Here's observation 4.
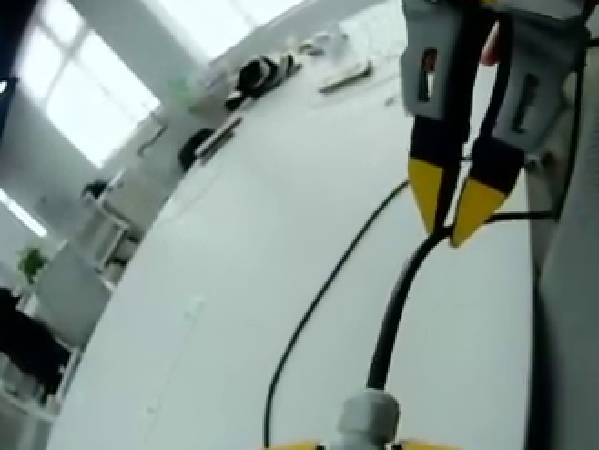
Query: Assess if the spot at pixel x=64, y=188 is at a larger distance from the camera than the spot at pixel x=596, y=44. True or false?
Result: true
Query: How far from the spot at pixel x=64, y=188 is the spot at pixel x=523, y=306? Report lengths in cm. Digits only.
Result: 499
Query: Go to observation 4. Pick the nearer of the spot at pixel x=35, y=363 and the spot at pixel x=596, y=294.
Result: spot at pixel x=596, y=294
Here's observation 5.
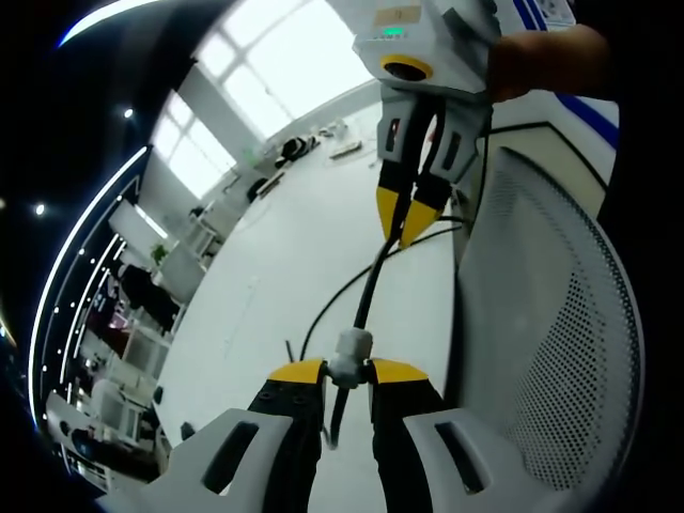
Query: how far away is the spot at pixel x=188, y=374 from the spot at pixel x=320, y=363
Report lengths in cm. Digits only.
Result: 82
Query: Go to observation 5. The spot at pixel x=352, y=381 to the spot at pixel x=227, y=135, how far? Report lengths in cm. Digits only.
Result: 314
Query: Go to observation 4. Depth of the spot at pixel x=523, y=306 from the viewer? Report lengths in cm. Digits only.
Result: 31
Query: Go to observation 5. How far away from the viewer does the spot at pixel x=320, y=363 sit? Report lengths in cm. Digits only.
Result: 10
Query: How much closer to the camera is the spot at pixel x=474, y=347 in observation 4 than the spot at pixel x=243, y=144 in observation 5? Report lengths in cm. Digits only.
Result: 209
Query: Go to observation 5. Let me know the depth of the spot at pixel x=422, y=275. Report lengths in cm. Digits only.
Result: 38
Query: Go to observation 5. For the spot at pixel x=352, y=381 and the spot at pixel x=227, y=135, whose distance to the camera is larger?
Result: spot at pixel x=227, y=135
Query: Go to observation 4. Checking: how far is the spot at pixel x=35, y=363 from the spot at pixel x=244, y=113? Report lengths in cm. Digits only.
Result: 225
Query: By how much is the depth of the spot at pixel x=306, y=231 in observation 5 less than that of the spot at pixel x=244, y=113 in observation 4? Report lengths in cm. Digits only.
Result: 78
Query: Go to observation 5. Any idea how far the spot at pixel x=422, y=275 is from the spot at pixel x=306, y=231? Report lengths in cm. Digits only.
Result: 43
